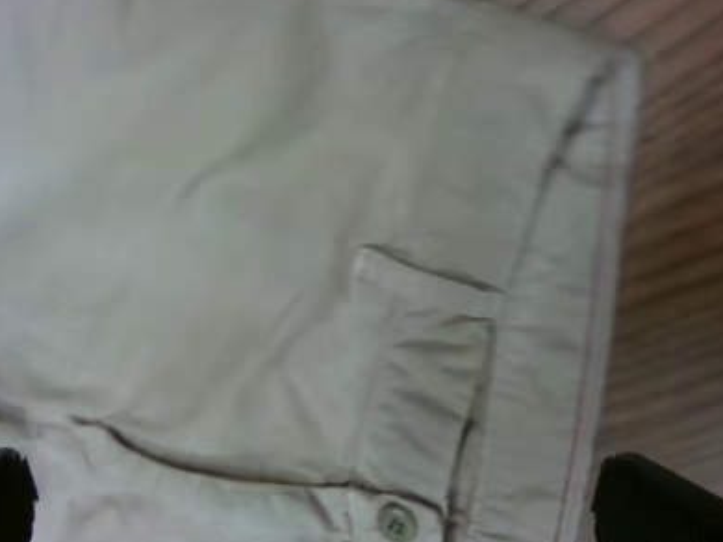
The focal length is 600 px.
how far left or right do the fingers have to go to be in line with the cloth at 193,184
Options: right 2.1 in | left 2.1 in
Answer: left 2.1 in
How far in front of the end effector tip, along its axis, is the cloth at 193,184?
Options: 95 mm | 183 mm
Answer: 183 mm
